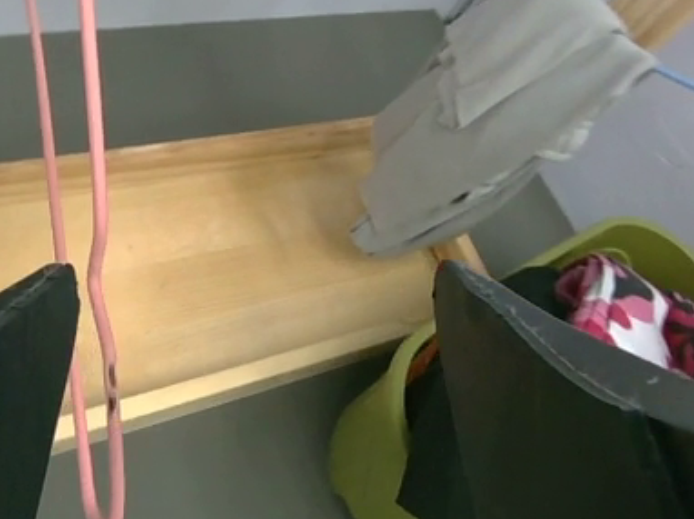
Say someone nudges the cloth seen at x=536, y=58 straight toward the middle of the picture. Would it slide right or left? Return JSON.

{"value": "left"}

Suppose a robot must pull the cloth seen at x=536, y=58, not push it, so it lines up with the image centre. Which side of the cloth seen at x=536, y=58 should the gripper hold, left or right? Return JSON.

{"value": "left"}

